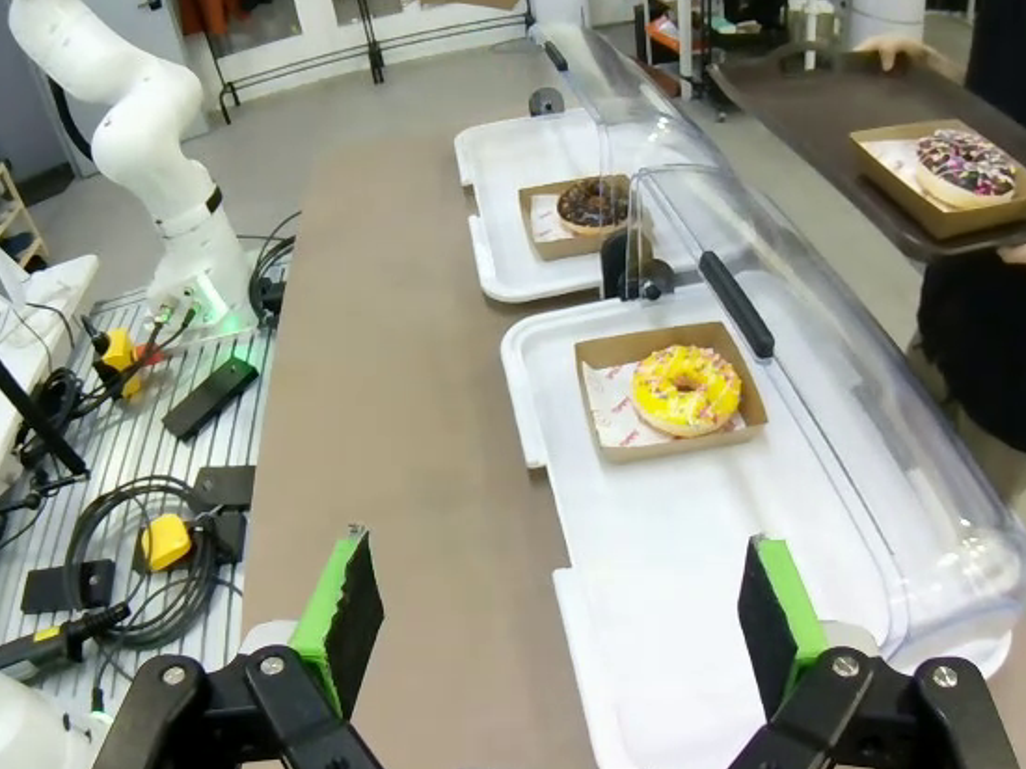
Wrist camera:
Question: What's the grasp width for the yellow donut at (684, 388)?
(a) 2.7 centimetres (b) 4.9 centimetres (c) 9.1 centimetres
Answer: (c)

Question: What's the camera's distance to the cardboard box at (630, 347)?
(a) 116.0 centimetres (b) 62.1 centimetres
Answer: (b)

